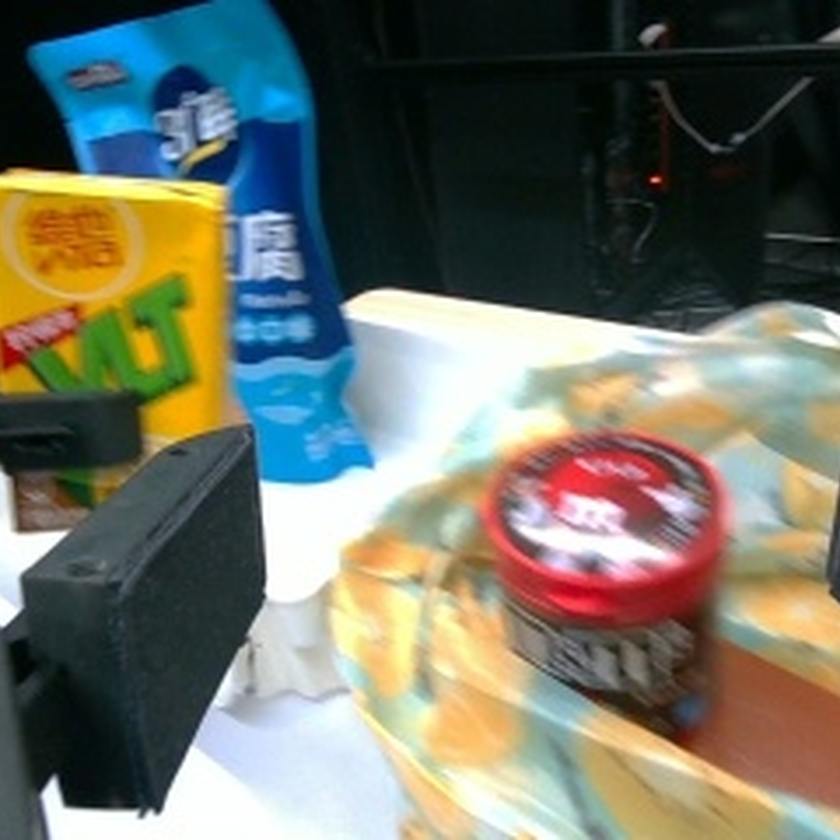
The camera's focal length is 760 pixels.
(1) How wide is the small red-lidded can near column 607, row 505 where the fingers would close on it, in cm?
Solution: 5.4 centimeters
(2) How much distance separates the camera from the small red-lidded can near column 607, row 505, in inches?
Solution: 7.8 inches
